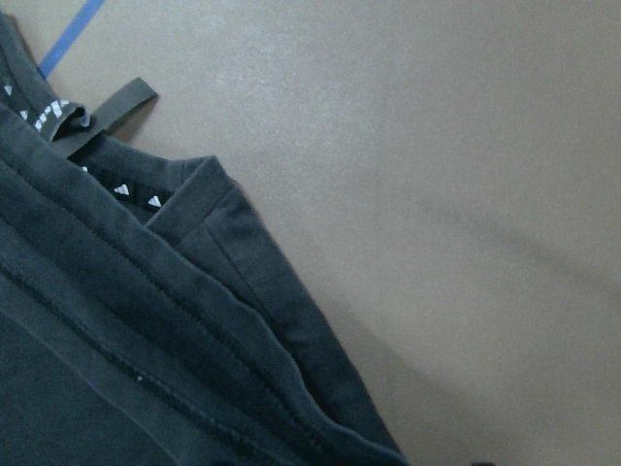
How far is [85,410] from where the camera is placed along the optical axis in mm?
178

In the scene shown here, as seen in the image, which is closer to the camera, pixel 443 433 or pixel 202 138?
pixel 443 433

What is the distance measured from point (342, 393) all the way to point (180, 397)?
0.06 m

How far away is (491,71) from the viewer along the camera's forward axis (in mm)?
167

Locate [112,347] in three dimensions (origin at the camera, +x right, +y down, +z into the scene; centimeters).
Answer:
(-7.9, 4.6, 17.8)

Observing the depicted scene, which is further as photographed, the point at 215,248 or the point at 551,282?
the point at 215,248

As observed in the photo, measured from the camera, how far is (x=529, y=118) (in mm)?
160

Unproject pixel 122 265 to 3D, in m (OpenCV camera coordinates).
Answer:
(-0.077, 0.014, 0.184)

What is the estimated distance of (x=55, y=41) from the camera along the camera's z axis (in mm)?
232

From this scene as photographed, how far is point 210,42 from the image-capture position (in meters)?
0.20

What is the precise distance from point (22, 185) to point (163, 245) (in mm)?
86

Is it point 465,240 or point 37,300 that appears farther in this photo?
point 37,300

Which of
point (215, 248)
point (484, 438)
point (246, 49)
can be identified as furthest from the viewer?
point (246, 49)

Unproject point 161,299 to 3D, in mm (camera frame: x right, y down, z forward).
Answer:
(-59, 27, 176)

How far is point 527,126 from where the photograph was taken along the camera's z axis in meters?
0.16

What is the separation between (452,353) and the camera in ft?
0.49

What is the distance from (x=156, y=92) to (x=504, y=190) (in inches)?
6.11

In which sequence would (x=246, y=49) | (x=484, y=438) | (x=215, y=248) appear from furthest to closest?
(x=246, y=49)
(x=215, y=248)
(x=484, y=438)

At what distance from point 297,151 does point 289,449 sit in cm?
11.0

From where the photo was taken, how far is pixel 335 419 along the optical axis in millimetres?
153

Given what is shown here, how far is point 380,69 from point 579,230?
9.4 centimetres

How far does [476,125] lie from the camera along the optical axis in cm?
16.4

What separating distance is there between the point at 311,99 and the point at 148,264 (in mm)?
94
